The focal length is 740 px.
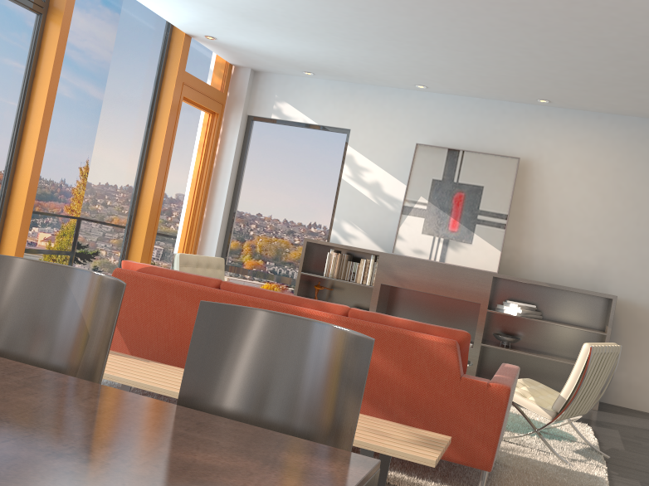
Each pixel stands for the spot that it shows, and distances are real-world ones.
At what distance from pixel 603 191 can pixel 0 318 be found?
283 inches

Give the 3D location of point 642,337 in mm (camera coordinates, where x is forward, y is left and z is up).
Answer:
(7875, -3428, -1014)

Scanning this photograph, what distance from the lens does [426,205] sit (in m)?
8.39

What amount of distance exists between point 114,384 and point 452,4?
369cm

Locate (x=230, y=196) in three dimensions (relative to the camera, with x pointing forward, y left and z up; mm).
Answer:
(9397, 1198, 599)

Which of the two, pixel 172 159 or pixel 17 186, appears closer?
pixel 17 186

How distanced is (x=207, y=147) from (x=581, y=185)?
4.49 metres

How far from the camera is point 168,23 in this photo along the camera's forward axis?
8.11 metres

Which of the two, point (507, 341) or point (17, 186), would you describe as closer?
point (17, 186)

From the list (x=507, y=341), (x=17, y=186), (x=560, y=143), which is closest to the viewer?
(x=17, y=186)

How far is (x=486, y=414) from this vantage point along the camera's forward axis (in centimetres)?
367

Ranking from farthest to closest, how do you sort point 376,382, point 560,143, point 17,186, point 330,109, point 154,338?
point 330,109
point 560,143
point 17,186
point 154,338
point 376,382

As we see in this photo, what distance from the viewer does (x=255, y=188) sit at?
30.8 ft

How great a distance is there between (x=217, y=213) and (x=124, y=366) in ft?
18.4

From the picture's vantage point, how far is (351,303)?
871 centimetres

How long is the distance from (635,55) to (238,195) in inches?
204

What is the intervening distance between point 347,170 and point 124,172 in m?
2.64

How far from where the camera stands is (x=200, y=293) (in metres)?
4.11

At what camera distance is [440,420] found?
3.75 m

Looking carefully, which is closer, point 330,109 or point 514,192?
point 514,192

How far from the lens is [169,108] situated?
26.6 feet

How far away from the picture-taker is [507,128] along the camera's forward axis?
8417mm

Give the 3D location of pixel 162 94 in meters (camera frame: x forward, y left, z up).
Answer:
(8.15, 1.80, 1.64)
